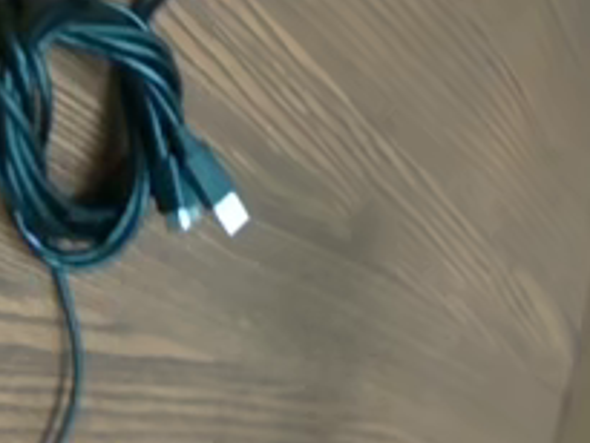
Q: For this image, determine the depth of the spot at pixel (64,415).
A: 37.9 cm
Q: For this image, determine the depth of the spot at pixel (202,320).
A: 44.9 cm
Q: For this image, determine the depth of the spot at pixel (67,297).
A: 36.8 cm
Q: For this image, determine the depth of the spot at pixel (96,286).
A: 38.4 cm
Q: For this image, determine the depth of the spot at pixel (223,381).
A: 47.1 cm
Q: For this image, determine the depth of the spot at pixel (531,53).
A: 77.0 cm
